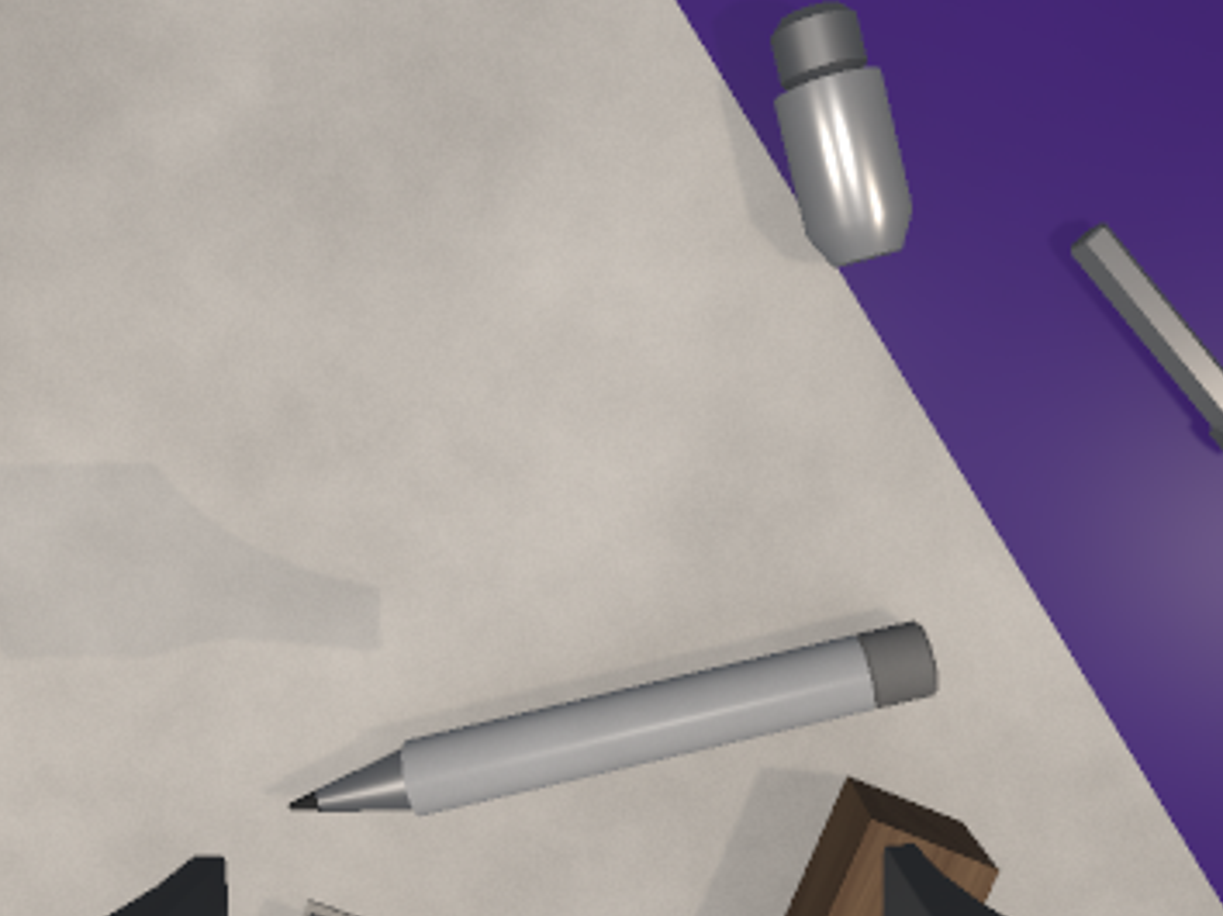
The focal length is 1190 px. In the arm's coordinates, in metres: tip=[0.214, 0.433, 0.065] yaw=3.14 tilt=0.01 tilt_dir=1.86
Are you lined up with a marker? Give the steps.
Marker: at (640, 724)
Spot straight below the gripper: (584, 683)
Gap right in the image ≈ 0.012 m
Gap up in the image ≈ -0.004 m
Image right, in the arm's axes = (cos(yaw), sin(yaw)) = (cos(3.14), sin(3.14)) = (-1.000, 0.002)
Image up, in the arm's axes = (-sin(yaw), cos(yaw)) = (-0.002, -1.000)
Move = gap right * image right + gap up * image up = 0.012 * (-1.000, 0.002) + (-0.004) * (-0.002, -1.000) = (-0.012, 0.004) m
Target = tip + move = (0.214, 0.433) + (-0.012, 0.004) = (0.202, 0.437) m
Length of the move = sqrt((-0.012)^2 + 0.004^2) = 0.013 m
Lined up (within 0.02 m)? 0.013 < 0.02, so yes
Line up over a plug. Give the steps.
Plug: at (841, 136)
Spot straight below the gripper: (584, 683)
Gap right in the image ≈ 0.050 m
Gap up in the image ≈ 0.107 m
Image right, in the arm's axes = (cos(yaw), sin(yaw)) = (cos(3.14), sin(3.14)) = (-1.000, 0.002)
Image up, in the arm's axes = (-sin(yaw), cos(yaw)) = (-0.002, -1.000)
Move = gap right * image right + gap up * image up = 0.050 * (-1.000, 0.002) + 0.107 * (-0.002, -1.000) = (-0.050, -0.107) m
Target = tip + move = (0.214, 0.433) + (-0.050, -0.107) = (0.164, 0.326) m
Length of the move = sqrt((-0.050)^2 + (-0.107)^2) = 0.118 m
Lined up before moving (within 0.02 m)? 0.118 >= 0.02, so no
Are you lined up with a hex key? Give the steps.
Hex key: at (1190, 357)
Spot straight below the gripper: (584, 683)
Gap right in the image ≈ 0.123 m
Gap up in the image ≈ 0.066 m
Image right, in the arm's axes = (cos(yaw), sin(yaw)) = (cos(3.14), sin(3.14)) = (-1.000, 0.002)
Image up, in the arm's axes = (-sin(yaw), cos(yaw)) = (-0.002, -1.000)
Move = gap right * image right + gap up * image up = 0.123 * (-1.000, 0.002) + 0.066 * (-0.002, -1.000) = (-0.123, -0.066) m
Target = tip + move = (0.214, 0.433) + (-0.123, -0.066) = (0.091, 0.367) m
Length of the move = sqrt((-0.123)^2 + (-0.066)^2) = 0.140 m
Lined up (within 0.02 m)? 0.140 >= 0.02, so no
